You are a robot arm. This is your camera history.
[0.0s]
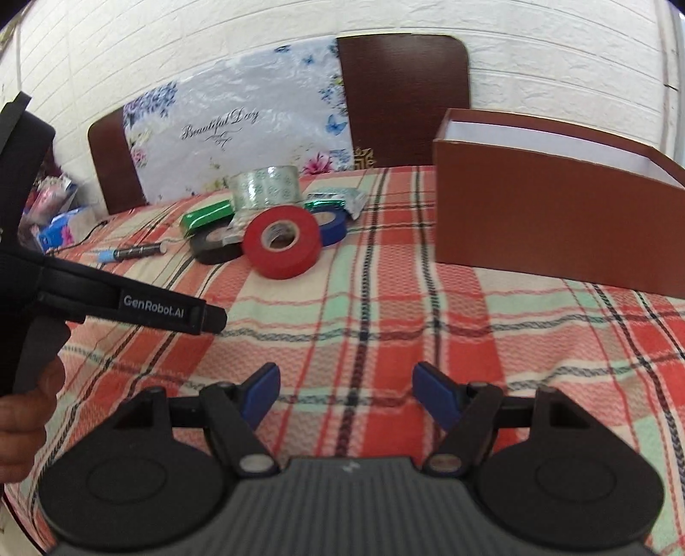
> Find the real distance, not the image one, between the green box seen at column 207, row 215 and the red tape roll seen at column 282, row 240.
My estimate is 11.3 centimeters.
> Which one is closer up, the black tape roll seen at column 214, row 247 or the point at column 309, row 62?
The black tape roll seen at column 214, row 247 is nearer the lens.
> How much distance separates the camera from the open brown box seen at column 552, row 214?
It's 17.9 centimeters away.
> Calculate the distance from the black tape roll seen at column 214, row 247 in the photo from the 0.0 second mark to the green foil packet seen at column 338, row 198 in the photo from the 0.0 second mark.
The distance is about 14.0 centimeters.
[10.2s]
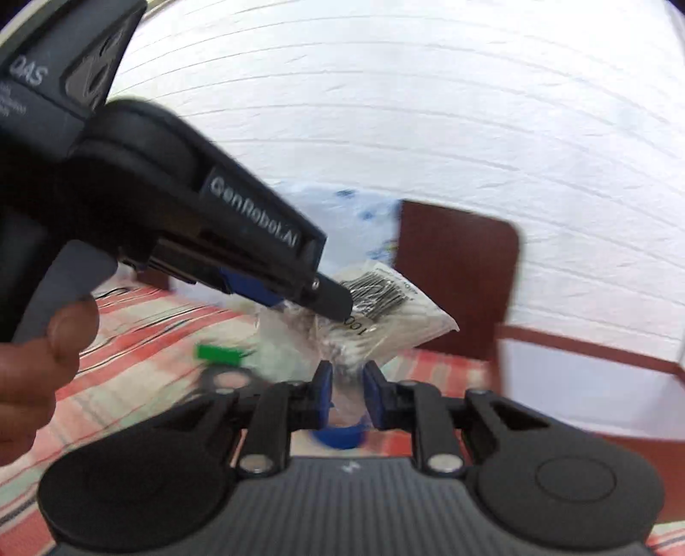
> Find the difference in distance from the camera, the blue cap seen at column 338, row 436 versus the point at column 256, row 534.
Just about 21.0 centimeters.
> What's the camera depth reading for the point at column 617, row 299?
43.0 centimeters or so.
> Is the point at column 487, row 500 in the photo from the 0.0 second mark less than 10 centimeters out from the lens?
yes
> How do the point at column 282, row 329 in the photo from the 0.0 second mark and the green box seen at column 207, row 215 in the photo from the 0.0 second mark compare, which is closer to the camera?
The nearer one is the point at column 282, row 329 in the photo from the 0.0 second mark.
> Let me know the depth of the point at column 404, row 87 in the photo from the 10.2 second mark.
Approximately 46.3 centimeters.
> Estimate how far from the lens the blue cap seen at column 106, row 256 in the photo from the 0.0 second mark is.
35.1 centimeters or so.
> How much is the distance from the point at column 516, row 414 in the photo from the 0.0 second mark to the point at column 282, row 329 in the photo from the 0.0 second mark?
16.0 centimeters
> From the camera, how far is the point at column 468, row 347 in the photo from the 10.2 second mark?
The depth is 49.5 centimeters.
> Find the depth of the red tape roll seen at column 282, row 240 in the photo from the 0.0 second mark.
28.4 centimeters, roughly.
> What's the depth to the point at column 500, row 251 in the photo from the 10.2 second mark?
About 46.0 centimeters from the camera.
